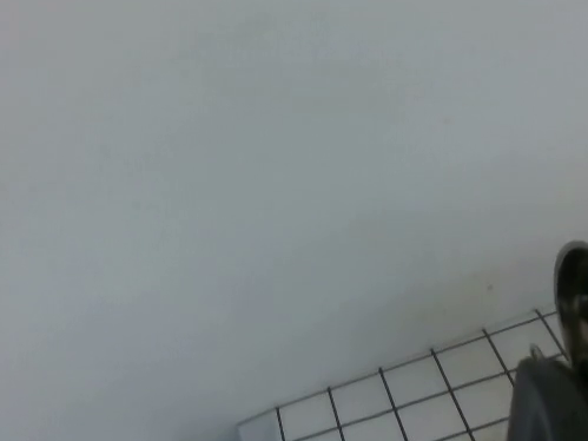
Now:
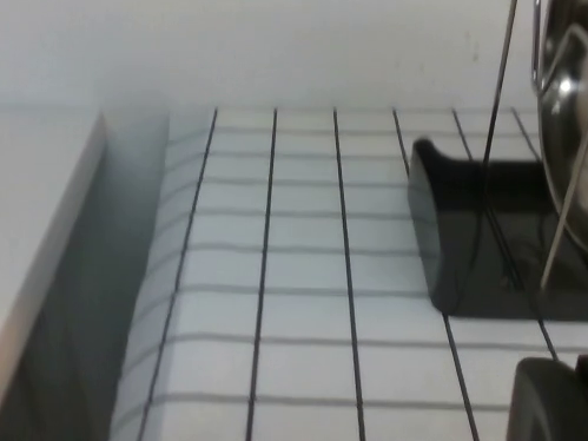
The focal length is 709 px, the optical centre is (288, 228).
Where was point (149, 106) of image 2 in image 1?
[218, 428]
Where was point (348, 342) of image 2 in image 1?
out of view
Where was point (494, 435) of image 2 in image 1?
out of view
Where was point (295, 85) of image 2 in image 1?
[339, 367]
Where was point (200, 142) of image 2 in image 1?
out of view
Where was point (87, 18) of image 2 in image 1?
[143, 397]
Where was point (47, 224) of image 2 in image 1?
out of view
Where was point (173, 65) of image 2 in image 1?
[228, 395]
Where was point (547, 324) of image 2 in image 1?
out of view
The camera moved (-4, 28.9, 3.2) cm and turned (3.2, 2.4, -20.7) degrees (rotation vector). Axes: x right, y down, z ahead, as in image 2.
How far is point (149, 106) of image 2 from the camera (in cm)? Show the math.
Match in image 1: (218, 428)
Lens distortion: small
With the camera's turn undone = (218, 428) rotated by (-3.2, -2.4, 20.7) degrees = (112, 428)
Parallax in y = 428 − 106 = 322 px
Pixels from centre = 428 − 228 = 200 px
Depth = (focal length × move down − pixels from centre × move ahead) / parallax = (709 × 28.9 − 200 × 3.2) / 322 = (20490.1 − 640) / 322 = 19850.1 / 322 = 61.6 cm
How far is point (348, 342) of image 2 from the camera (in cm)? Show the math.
Match in image 1: out of view, so can't triangulate
Depth ≈ 37.8 cm
